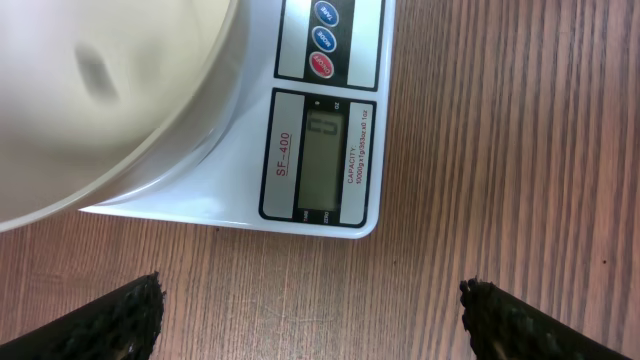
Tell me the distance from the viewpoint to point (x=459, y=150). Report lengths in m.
Roughly 0.19 m from the viewpoint.
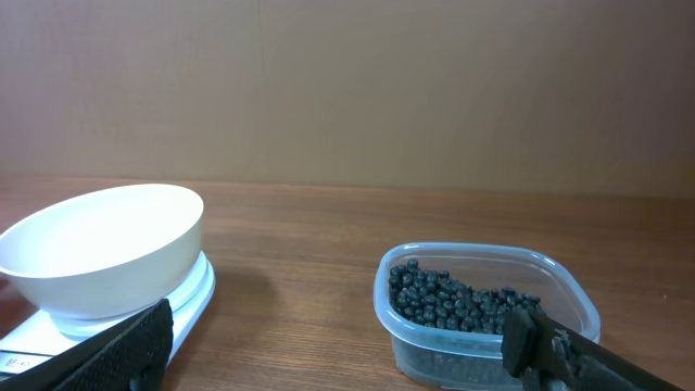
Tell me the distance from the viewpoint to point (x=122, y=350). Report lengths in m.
Roughly 0.07 m from the viewpoint.
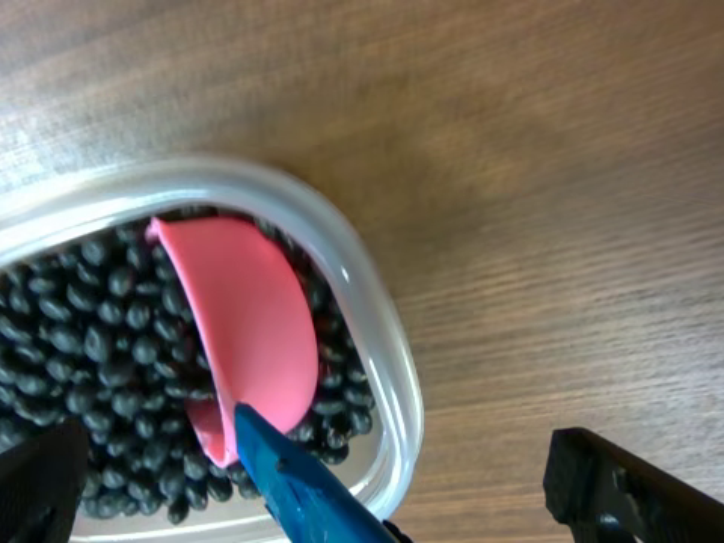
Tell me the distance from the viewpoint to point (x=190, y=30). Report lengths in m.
Roughly 0.16 m from the viewpoint.
